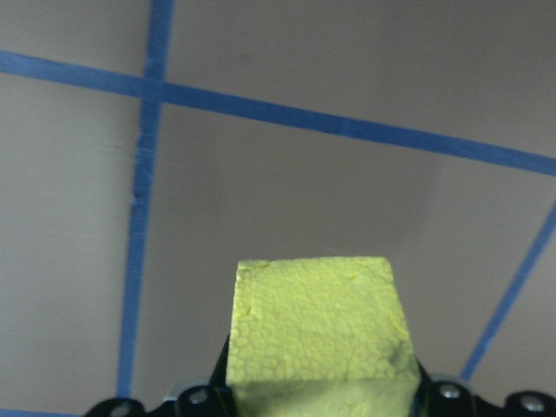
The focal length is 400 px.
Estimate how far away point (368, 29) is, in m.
0.19
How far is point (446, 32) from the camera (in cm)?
19.2
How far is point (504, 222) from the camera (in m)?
0.24
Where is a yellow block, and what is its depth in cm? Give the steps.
Position in the image: (321, 347)
Endpoints: (230, 337), (409, 337)
Apparent size = 409 - 230 = 179 px
Physical size: about 5.5 cm
Distance from the camera = focal length * physical size / apparent size = 400 * 5.5 / 179 = 12.3 cm
